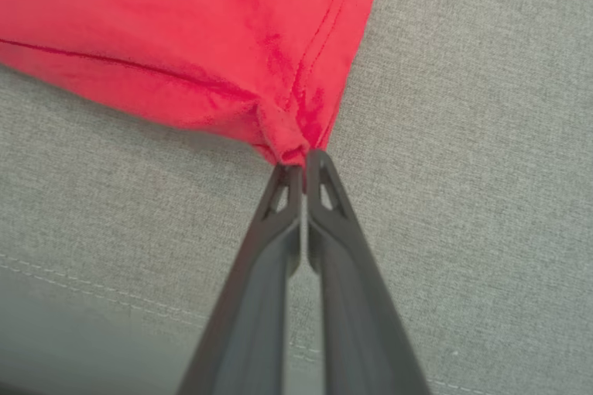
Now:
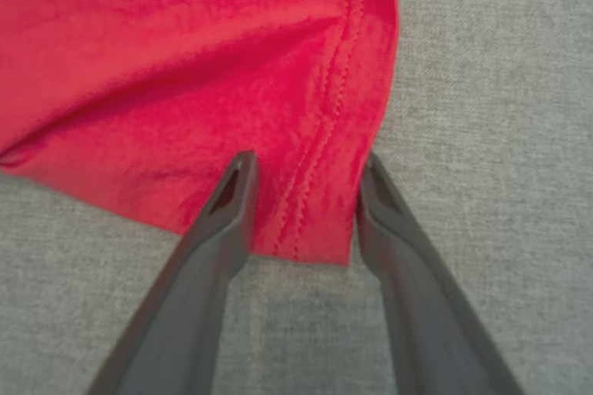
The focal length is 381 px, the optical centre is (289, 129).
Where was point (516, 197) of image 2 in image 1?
[431, 62]
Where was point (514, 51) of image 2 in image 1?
out of view
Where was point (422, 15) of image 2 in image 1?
out of view
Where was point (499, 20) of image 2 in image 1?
out of view
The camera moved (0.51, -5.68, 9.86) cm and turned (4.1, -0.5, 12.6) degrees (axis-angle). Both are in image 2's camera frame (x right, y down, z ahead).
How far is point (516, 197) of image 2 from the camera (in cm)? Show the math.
In image 1: (431, 62)
Lens distortion: small
Without the rotation = (431, 62) rotated by (-4.1, 0.5, -12.6) degrees = (418, 60)
Disparity in y = 60 - 197 = -137 px
Pixels from centre = 60 - 129 = -69 px
Depth = (focal length * move down - pixels from centre * move ahead) / disparity = (381 * (-5.68) - (-69) * 9.86) / (-137) = (-2164.08 - (-680.34)) / (-137) = -1483.74 / (-137) = 10.8 cm
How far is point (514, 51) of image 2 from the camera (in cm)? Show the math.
In image 1: out of view, so can't triangulate
Estimated depth: about 12.4 cm
